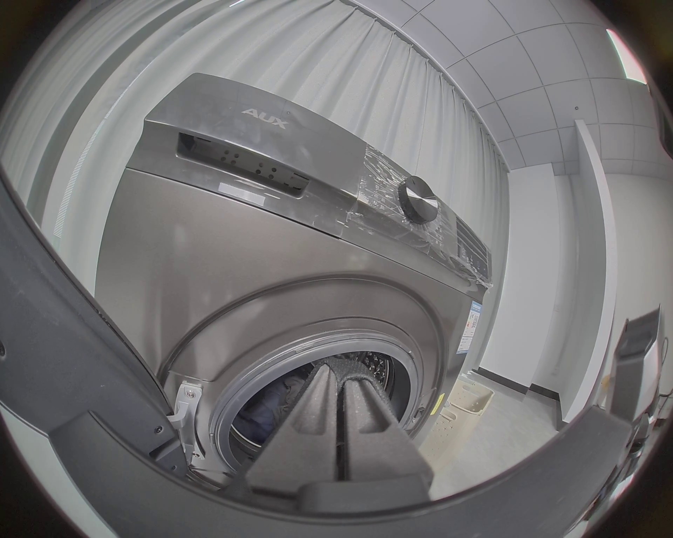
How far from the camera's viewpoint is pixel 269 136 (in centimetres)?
12.9

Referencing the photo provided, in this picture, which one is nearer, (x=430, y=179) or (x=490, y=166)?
(x=430, y=179)

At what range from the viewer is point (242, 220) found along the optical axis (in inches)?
5.33

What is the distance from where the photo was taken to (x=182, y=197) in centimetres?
11.2

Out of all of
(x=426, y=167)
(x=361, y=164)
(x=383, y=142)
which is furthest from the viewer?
(x=426, y=167)

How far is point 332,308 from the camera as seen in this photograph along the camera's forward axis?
0.618 feet

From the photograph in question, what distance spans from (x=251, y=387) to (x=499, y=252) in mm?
2433

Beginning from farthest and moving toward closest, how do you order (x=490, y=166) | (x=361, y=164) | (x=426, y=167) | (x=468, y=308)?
(x=490, y=166) > (x=426, y=167) > (x=468, y=308) > (x=361, y=164)

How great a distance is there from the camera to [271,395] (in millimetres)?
363

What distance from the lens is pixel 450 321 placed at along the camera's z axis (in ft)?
0.901

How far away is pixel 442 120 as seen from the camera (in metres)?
1.110

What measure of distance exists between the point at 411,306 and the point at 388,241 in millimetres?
102

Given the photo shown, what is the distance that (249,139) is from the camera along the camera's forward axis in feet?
0.395

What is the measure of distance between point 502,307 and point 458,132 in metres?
1.943

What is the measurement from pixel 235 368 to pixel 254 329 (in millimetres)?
46

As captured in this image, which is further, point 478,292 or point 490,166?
point 490,166

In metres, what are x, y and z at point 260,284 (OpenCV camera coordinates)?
(-0.065, 0.014, 0.148)

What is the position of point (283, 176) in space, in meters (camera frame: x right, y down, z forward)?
(-0.046, -0.079, 0.143)

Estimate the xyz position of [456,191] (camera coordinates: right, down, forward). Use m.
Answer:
(0.910, -0.577, 1.162)

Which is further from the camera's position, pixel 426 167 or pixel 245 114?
pixel 426 167

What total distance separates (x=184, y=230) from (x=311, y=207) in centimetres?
10.8

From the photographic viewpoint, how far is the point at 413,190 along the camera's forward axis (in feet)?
0.633

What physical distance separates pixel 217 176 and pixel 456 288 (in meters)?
0.350
